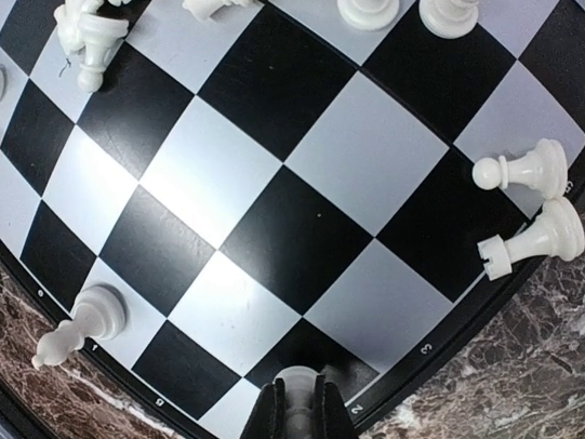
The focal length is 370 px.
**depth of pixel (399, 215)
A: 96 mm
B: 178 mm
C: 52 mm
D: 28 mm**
A

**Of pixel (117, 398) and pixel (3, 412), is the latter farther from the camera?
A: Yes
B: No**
A

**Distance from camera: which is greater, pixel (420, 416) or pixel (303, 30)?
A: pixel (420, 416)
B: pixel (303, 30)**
A

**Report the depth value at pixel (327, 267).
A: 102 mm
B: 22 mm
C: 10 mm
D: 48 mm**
A

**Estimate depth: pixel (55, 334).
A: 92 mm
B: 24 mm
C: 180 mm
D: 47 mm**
A

